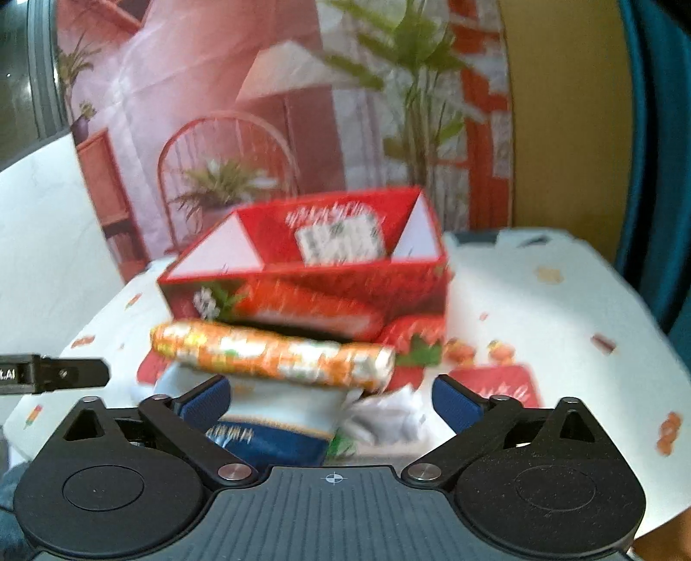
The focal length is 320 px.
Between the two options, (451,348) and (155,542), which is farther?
(451,348)

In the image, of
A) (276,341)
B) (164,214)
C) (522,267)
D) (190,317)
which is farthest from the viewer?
(164,214)

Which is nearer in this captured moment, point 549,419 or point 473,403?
point 549,419

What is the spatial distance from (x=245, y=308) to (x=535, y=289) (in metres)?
0.395

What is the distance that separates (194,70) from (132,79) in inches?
8.50

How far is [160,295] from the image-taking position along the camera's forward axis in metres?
0.579

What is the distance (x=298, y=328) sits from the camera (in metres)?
0.326

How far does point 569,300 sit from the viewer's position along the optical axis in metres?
0.370

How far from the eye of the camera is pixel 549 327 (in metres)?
0.338

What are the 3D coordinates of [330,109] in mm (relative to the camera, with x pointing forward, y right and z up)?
(624, -4, 424)

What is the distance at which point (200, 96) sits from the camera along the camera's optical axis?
62.9 cm

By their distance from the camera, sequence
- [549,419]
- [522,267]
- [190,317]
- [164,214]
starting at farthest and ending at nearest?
[164,214]
[522,267]
[190,317]
[549,419]

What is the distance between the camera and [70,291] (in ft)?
3.205

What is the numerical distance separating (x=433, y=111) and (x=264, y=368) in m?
0.645

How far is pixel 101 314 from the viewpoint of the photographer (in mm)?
561

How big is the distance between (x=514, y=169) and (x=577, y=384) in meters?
0.549

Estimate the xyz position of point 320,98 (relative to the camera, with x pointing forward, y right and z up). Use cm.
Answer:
(61.0, -2.7, 44.9)

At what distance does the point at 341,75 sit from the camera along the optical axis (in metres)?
0.572

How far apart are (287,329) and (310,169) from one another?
51.2 centimetres

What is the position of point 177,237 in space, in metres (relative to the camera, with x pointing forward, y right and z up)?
(0.880, -0.466, 0.194)

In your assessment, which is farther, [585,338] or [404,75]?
[404,75]

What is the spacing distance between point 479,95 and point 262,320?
64.1 centimetres

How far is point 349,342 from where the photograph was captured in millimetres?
327
